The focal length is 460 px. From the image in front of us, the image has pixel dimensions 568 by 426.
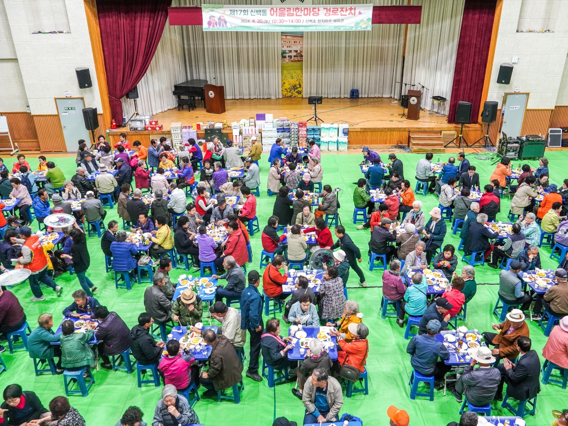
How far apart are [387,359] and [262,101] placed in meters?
18.6

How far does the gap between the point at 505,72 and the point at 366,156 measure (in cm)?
724

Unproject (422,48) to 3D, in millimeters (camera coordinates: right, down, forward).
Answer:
(6490, -7714, 21244)

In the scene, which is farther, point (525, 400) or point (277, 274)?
point (277, 274)

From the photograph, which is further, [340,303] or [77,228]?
[77,228]

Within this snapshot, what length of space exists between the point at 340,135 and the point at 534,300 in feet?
35.6

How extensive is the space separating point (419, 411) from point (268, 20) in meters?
15.0

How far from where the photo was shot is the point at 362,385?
23.8 feet

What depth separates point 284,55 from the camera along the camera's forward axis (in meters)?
24.3

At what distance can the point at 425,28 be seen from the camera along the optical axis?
2077 centimetres

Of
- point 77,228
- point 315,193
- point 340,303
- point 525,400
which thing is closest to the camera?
point 525,400

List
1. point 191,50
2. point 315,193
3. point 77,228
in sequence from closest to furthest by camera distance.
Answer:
point 77,228
point 315,193
point 191,50

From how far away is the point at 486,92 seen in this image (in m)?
17.6

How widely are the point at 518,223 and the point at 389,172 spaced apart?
14.6 ft

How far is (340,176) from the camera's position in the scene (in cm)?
1554

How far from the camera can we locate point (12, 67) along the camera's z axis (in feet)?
57.8

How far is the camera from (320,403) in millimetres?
5973

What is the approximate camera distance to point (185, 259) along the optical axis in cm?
1025

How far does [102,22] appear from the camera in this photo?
678 inches

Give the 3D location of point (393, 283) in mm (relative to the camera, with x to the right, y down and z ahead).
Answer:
(1957, 1246, 8080)

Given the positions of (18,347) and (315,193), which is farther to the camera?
(315,193)

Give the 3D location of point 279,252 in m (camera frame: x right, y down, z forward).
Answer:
(-0.09, 0.84, 9.69)

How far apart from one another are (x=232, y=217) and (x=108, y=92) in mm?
11642
